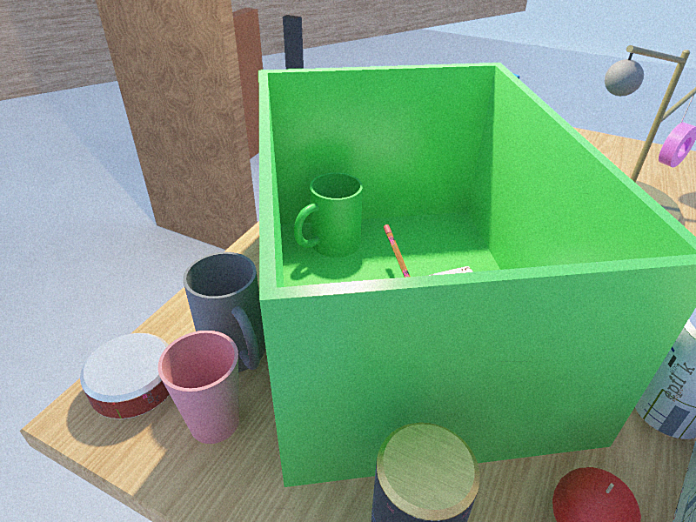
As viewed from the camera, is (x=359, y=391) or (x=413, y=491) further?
(x=359, y=391)

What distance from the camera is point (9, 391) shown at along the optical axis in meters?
1.548

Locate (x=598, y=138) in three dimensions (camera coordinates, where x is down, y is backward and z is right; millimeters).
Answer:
(-235, -978, 482)

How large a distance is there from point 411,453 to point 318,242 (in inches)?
14.91

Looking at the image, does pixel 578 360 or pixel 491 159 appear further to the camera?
pixel 491 159

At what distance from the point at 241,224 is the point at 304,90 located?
1.392 metres

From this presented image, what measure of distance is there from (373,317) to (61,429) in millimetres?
347

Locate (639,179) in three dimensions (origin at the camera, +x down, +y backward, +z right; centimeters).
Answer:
(-13.7, -85.8, 49.1)

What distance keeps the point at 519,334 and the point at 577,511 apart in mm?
147

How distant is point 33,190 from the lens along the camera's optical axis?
2444 mm

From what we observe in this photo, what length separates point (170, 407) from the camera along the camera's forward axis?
498 millimetres

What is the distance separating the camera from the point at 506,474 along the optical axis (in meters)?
0.449

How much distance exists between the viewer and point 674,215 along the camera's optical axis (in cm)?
74.9

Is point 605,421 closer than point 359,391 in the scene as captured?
No

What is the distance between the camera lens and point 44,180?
2.521 metres

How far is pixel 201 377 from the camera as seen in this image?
0.477m

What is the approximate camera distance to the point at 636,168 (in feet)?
2.434
